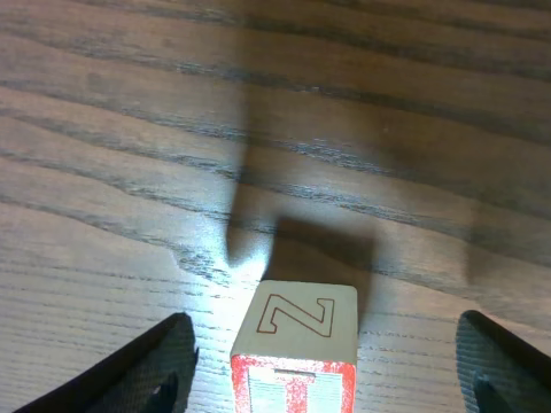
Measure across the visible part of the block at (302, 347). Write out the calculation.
Real size ≈ 2.9 cm
Edge pixels: (233, 347), (356, 347)
Size in the image = 356 − 233 = 123 px
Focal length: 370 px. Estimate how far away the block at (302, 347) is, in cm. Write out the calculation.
Distance = focal length × real size / size in the image = 370 × 2.9 / 123 = 8.7 cm
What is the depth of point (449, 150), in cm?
9.4
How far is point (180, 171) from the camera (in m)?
0.102
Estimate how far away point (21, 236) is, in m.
0.116
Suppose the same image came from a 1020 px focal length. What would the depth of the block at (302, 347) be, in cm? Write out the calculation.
Distance = focal length × real size / size in the image = 1020 × 2.9 / 123 = 24.0 cm
